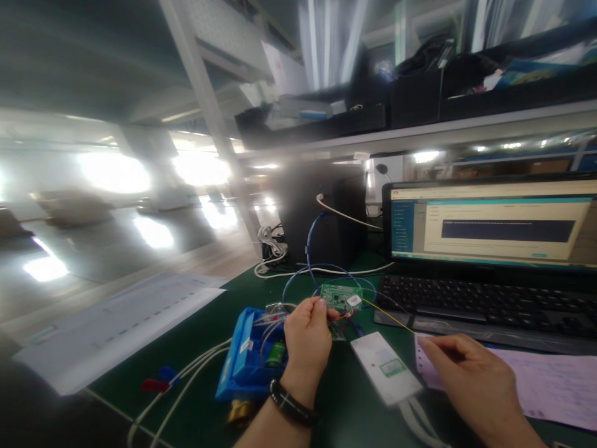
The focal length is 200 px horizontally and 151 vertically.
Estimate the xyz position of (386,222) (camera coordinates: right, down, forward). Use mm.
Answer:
(222, -5, 464)

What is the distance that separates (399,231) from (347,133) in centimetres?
31.6

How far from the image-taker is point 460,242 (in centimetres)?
38.8

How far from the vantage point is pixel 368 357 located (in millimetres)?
288

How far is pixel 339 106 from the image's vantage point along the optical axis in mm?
365

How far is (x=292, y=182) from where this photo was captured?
20.30 inches

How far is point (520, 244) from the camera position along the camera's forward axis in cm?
33.2

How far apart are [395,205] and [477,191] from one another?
16.3 cm

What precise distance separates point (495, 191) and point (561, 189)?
3.67 inches

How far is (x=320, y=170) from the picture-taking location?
46.5 centimetres

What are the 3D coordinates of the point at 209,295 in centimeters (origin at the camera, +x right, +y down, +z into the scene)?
(-24.3, 26.6, 60.2)

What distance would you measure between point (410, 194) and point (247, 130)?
420mm

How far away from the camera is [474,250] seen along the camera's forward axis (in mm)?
381

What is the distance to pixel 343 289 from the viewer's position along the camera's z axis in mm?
302

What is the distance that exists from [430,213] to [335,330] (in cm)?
36.4

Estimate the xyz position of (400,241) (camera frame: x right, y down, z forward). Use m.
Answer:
(0.259, 0.060, 0.462)

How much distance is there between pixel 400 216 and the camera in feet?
1.44

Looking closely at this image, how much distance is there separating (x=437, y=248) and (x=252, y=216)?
1.707ft
